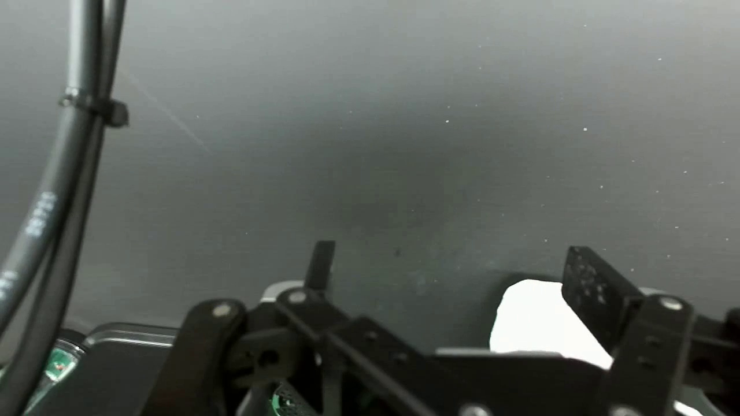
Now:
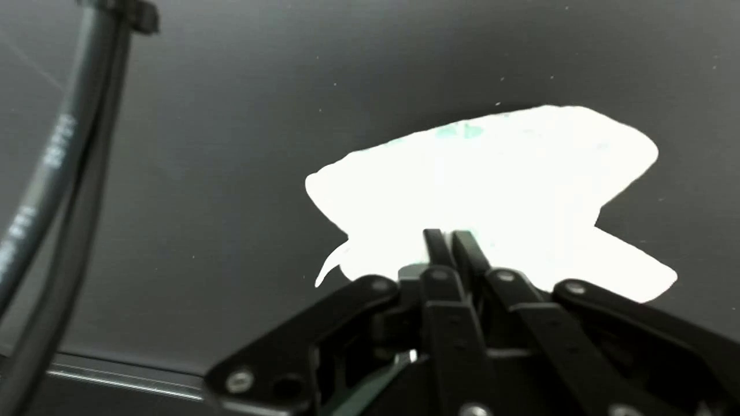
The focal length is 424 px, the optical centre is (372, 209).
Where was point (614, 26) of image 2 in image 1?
[508, 74]
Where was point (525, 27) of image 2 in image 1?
[460, 75]
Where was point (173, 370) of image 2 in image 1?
hidden
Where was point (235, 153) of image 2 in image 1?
[283, 156]
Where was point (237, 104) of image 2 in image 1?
[288, 123]
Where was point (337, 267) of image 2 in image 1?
hidden
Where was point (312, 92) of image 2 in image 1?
[336, 115]
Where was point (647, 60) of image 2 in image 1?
[528, 92]
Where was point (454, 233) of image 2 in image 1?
moved
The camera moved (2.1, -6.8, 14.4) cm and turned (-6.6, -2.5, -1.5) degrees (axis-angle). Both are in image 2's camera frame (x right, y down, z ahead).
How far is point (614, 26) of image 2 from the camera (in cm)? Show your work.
Same point in image 1: (508, 74)
Lens distortion: small
With the camera's turn undone = (508, 74) rotated by (6.6, 2.5, 1.5) degrees = (540, 19)
Disparity in x = 540 - 614 = -74 px
Pixels from centre = 540 - 372 = 168 px
Depth = (focal length × move right - pixels from centre × move ahead) / disparity = (424 × 2.1 - 168 × 14.4) / (-74) = (890.4 - 2419.2) / (-74) = -1528.8 / (-74) = 20.7 cm
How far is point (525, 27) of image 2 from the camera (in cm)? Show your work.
Same point in image 1: (460, 75)
Lens distortion: small
With the camera's turn undone = (460, 75) rotated by (6.6, 2.5, 1.5) degrees = (488, 20)
Disparity in x = 488 - 525 = -37 px
Pixels from centre = 488 - 372 = 116 px
Depth = (focal length × move right - pixels from centre × move ahead) / disparity = (424 × 2.1 - 116 × 14.4) / (-37) = (890.4 - 1670.4) / (-37) = -780 / (-37) = 21.1 cm
